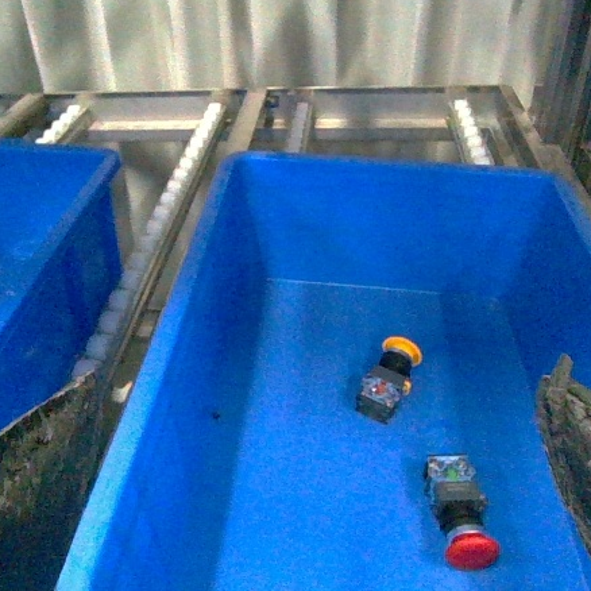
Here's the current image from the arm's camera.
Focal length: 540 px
For the fingertips to meet the red button, what sideways, vertical and forward/back shift is required, in inches? Just the number. Positive means right and up and forward.

5.3, -11.5, 6.1

